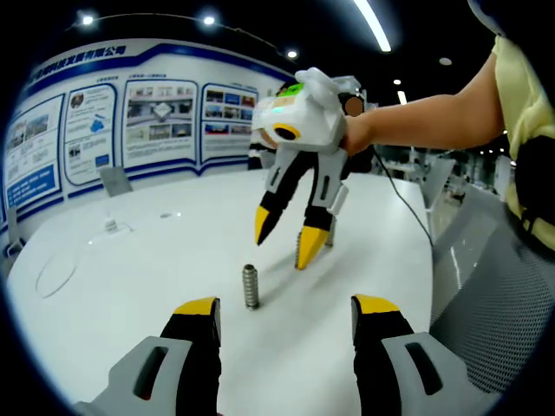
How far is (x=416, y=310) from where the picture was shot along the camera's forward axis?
0.536 ft

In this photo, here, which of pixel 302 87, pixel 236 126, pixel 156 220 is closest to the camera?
pixel 302 87

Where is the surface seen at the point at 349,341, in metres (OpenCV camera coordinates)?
(0.068, 0.129, 0.143)

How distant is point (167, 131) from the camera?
1.658m

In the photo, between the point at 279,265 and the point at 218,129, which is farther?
the point at 218,129

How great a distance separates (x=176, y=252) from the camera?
0.283m

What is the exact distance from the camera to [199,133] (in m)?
1.989

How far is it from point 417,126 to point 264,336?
306mm

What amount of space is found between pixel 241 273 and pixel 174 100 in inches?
88.82

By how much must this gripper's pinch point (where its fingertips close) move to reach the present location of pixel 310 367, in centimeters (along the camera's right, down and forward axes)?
(2.1, 7.9, 0.3)

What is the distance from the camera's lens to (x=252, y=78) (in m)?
2.253

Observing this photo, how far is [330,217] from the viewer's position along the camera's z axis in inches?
7.15

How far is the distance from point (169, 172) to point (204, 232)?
1943 mm

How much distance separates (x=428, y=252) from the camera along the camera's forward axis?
0.287 metres

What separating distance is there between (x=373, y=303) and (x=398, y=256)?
0.258 m

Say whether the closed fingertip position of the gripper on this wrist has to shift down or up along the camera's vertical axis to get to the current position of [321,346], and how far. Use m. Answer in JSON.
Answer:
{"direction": "down", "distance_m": 0.071}

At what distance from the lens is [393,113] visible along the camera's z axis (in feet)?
0.602

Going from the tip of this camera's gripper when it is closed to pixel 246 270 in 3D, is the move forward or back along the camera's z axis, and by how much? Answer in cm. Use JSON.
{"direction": "forward", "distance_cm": 5.6}

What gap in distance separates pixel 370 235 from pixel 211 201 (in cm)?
49.0

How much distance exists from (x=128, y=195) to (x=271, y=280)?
34.49 inches

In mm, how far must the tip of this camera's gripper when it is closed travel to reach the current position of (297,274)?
141

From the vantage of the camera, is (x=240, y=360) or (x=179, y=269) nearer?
(x=240, y=360)

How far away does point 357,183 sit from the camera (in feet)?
3.272

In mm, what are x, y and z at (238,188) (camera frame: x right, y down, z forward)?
(-184, -102, 762)

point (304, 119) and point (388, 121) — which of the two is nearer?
point (304, 119)

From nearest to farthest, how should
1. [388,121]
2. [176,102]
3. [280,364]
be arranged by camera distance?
[280,364] < [388,121] < [176,102]

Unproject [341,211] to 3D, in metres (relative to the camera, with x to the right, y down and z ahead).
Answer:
(0.169, -0.002, 0.509)
